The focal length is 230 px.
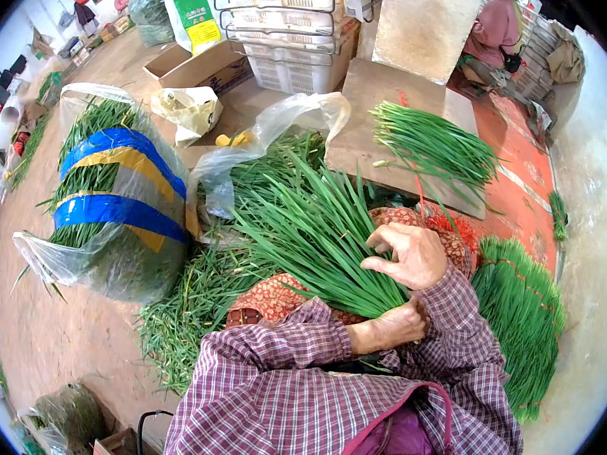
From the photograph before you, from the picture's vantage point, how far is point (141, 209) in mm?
447

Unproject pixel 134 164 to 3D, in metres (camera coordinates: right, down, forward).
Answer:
(-0.385, -0.146, 0.416)

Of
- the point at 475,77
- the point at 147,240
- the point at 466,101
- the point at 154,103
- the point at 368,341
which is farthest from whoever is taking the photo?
the point at 475,77

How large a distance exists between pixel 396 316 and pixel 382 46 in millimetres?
752

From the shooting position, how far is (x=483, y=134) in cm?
94.7

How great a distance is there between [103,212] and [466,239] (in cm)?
114.4

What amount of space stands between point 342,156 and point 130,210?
476 mm

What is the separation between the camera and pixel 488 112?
0.966 m

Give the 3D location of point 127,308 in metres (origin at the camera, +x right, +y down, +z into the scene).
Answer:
(-0.768, 0.353, 0.761)

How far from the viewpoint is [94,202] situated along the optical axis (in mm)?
340

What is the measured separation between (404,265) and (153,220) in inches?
22.09

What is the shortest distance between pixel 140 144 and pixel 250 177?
337 millimetres

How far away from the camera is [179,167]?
2.258 ft

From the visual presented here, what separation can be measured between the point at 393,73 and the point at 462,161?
0.383m

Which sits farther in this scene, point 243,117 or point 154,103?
point 243,117

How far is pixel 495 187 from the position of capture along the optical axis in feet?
2.838

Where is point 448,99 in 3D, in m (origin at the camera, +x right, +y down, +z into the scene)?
(0.442, -0.386, 0.525)

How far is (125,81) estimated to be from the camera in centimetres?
123.6

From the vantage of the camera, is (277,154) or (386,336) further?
(277,154)

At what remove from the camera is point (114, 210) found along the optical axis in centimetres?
36.5

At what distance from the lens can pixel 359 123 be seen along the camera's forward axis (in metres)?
0.500

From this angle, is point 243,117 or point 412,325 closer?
point 412,325

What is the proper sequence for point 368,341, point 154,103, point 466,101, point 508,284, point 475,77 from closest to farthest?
point 368,341, point 466,101, point 508,284, point 154,103, point 475,77
